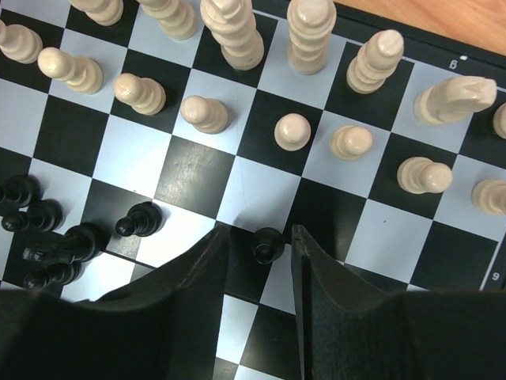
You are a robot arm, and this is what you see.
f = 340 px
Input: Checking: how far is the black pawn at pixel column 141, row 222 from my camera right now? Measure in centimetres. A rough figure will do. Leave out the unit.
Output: 15
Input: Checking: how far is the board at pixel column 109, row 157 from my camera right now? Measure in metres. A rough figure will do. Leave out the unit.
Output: 0.16
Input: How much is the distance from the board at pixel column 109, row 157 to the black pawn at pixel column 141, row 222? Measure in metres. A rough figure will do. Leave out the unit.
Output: 0.04
